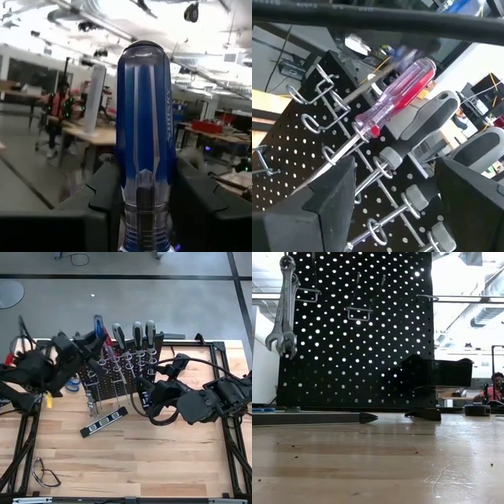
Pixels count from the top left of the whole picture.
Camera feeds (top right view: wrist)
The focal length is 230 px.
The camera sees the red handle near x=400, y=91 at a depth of 23.5cm.
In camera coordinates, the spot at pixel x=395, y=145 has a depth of 21.5cm.
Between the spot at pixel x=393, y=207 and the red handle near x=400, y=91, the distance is 11.6cm.
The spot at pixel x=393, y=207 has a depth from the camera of 21.9cm.
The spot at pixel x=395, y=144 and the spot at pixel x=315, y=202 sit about 15.7cm from each other.
